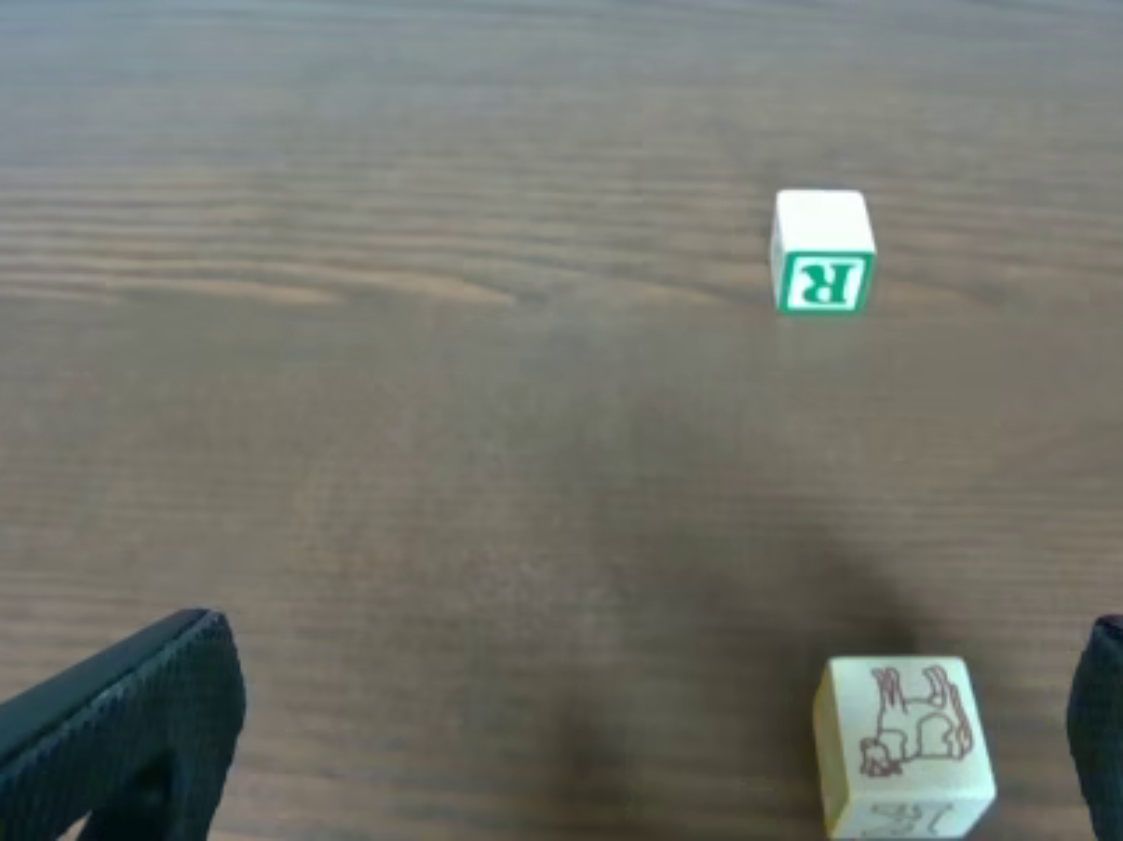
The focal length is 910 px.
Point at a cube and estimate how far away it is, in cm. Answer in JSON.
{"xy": [825, 252], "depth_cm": 29.5}
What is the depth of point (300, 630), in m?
0.233
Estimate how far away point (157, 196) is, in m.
0.357
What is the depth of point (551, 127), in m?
0.393
